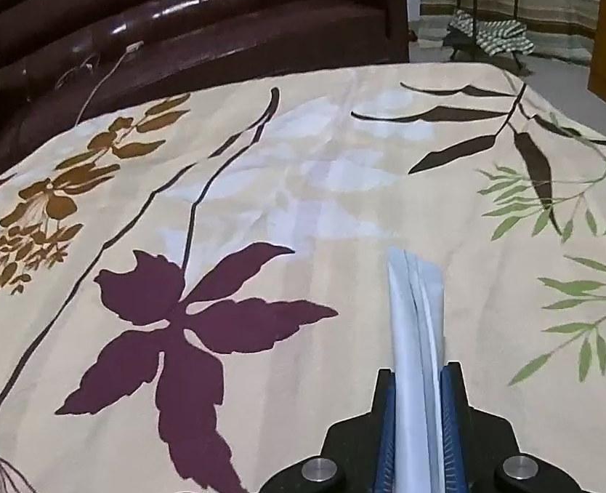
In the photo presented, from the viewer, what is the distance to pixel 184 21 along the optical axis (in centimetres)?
172.7

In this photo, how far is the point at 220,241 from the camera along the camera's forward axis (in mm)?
227

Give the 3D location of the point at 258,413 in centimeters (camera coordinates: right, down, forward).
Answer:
(-1.8, 5.9, 15.2)

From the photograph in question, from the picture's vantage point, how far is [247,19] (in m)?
1.723

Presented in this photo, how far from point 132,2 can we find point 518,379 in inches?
83.93

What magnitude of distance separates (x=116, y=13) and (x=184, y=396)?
206.9 centimetres

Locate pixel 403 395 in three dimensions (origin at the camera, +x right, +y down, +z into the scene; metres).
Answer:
(0.024, 0.037, 0.105)

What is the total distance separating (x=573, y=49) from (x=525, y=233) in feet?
7.016

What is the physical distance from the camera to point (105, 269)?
0.765ft

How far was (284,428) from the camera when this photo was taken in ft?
0.478

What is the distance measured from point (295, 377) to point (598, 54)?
6.173ft

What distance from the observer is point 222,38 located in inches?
62.44

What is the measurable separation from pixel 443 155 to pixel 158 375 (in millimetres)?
201

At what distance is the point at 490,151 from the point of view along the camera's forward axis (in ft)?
0.847

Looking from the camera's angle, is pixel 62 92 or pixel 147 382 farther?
pixel 62 92

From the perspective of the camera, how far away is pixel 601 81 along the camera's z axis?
1.422 meters

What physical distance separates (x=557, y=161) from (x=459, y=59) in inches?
76.40

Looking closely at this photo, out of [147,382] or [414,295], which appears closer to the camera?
[414,295]

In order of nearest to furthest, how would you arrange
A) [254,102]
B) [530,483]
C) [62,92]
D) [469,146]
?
[530,483] → [469,146] → [254,102] → [62,92]

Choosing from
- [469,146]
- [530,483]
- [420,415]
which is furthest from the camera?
[469,146]

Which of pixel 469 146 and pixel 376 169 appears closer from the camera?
pixel 376 169

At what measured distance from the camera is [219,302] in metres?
0.197

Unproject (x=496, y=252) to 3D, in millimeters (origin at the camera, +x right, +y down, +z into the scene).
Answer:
(86, 2, 186)
